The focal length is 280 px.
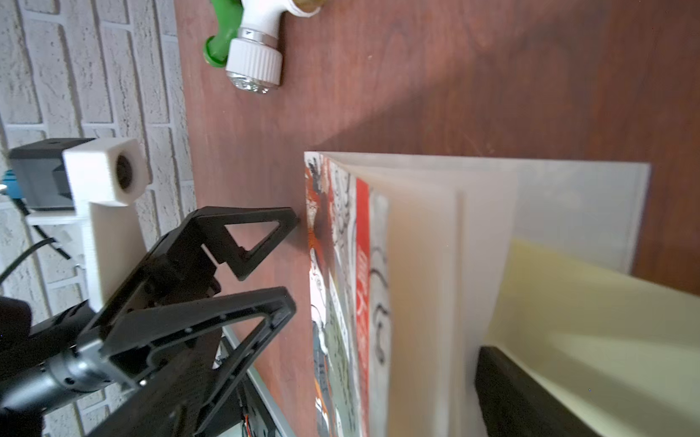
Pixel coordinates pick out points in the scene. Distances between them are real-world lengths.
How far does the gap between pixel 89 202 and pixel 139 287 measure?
54 mm

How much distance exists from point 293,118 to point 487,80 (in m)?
0.148

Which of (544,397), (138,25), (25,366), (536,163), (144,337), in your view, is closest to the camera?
(544,397)

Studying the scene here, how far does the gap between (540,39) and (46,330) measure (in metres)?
0.307

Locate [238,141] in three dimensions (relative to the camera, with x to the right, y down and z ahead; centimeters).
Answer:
(-12.8, -8.2, 31.7)

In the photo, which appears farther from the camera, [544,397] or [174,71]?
[174,71]

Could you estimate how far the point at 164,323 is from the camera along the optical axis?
140 millimetres

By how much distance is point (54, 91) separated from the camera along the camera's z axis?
457 millimetres

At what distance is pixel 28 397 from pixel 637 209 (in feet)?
1.065

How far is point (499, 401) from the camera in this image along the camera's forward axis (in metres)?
0.086

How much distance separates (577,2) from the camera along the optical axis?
8.1 centimetres

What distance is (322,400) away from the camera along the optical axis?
22.2 centimetres

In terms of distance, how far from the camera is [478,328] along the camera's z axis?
9.8 centimetres

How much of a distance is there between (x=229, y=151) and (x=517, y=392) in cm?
35.6

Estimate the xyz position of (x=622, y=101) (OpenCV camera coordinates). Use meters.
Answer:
(0.075, -0.030, 0.079)

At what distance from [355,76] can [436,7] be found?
0.176ft

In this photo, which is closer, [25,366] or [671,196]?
[671,196]

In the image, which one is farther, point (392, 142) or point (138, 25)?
point (138, 25)

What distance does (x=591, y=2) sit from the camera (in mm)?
79

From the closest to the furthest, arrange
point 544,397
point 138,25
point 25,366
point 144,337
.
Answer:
1. point 544,397
2. point 144,337
3. point 25,366
4. point 138,25

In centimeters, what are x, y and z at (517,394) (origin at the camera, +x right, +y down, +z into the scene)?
(4.3, 4.3, 7.7)

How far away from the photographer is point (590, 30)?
81mm

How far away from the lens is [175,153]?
1.946 feet
